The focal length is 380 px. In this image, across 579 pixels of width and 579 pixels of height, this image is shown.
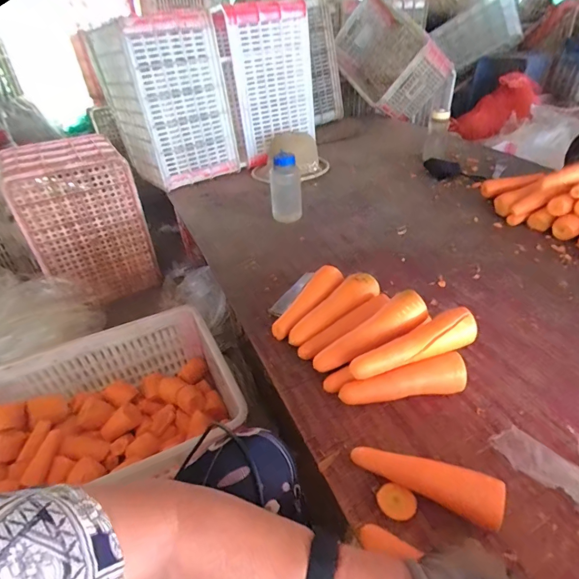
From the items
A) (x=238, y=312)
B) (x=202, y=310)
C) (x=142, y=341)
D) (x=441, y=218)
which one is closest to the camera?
(x=238, y=312)

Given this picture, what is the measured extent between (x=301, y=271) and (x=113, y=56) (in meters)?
0.940

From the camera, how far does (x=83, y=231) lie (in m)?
1.187

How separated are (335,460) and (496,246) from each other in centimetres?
65.7

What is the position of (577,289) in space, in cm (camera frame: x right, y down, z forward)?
(56.8, 0.1, 75.0)

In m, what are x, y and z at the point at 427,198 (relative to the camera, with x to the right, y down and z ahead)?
(0.391, -0.256, 1.082)

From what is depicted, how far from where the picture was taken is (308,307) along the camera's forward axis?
2.217ft

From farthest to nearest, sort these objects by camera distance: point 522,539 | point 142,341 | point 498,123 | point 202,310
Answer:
point 498,123 > point 202,310 > point 142,341 > point 522,539

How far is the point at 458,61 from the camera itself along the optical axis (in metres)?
2.265

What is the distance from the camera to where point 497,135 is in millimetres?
2036

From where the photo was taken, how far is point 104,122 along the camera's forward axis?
6.099 ft

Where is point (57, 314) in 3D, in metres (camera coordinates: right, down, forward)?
(-0.696, 0.075, 1.148)

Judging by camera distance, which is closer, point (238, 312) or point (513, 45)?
point (238, 312)

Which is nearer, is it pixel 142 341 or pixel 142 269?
pixel 142 341

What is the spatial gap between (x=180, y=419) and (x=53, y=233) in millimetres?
726

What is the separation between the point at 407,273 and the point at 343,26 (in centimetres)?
155.2

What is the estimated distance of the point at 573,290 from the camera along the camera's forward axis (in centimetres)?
74.8

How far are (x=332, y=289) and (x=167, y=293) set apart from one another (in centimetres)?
75.9

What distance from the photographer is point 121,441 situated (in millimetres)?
779

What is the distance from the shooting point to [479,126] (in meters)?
2.091

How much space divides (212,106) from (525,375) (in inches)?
45.50

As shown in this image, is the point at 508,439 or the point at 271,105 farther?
the point at 271,105

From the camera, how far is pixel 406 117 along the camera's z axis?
5.972 ft
